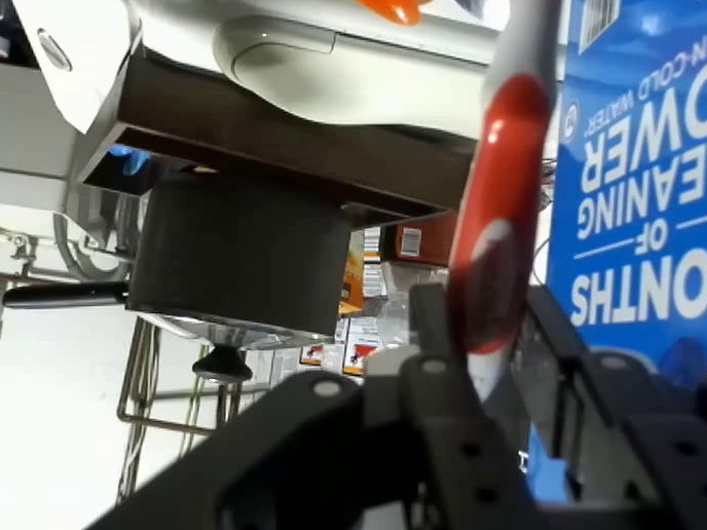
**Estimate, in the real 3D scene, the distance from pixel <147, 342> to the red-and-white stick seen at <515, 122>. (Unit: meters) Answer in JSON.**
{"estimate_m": 2.164}

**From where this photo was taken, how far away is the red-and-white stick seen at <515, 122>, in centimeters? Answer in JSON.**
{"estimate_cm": 14.0}

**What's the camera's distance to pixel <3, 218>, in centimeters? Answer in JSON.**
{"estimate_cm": 191.1}

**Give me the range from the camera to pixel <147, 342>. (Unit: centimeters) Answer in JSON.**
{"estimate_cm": 219.5}

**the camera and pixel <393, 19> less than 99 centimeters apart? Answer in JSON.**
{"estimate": true}

